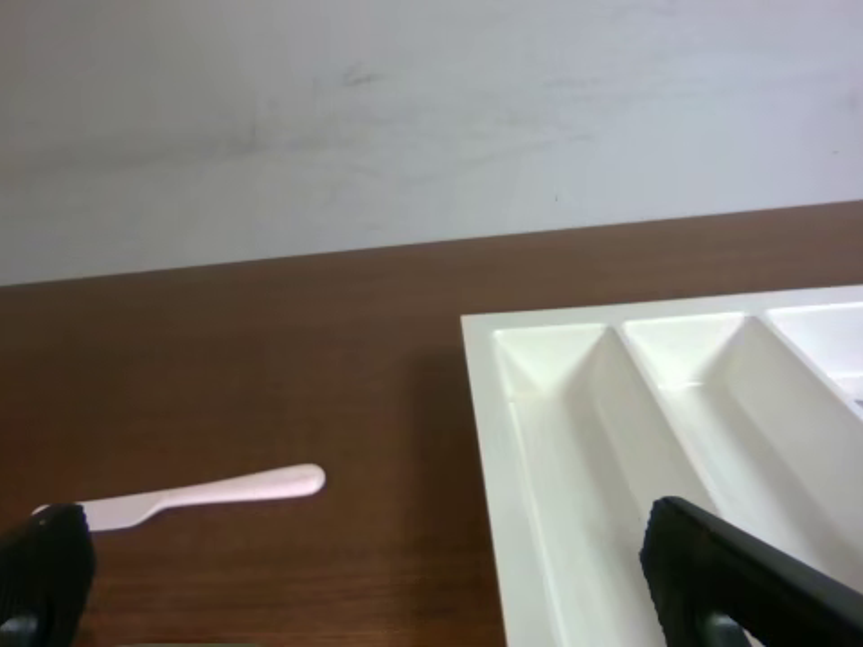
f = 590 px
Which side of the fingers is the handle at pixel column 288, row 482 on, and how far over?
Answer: 48mm left
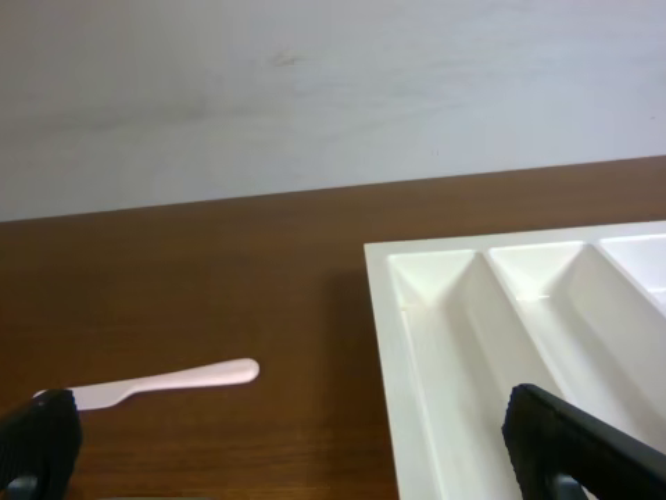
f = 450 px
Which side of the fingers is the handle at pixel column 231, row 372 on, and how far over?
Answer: 48mm left
